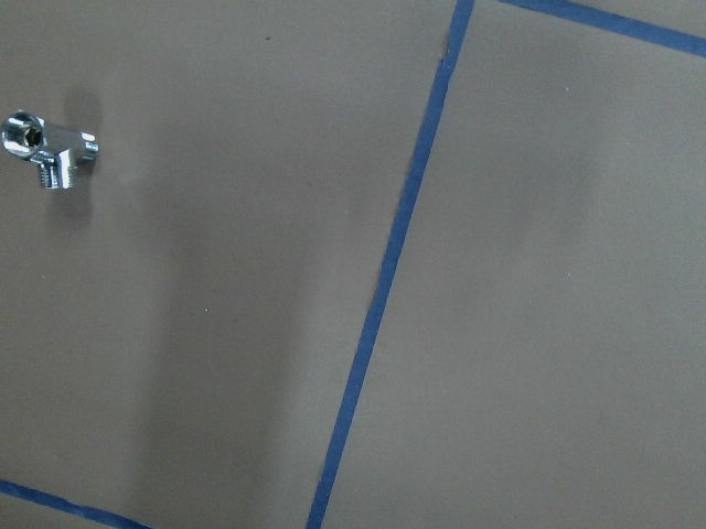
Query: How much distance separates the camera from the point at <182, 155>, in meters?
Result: 0.326 m
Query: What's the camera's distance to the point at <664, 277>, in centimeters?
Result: 32.0 cm
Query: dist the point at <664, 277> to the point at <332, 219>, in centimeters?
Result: 21.2 cm
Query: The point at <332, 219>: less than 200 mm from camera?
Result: nope
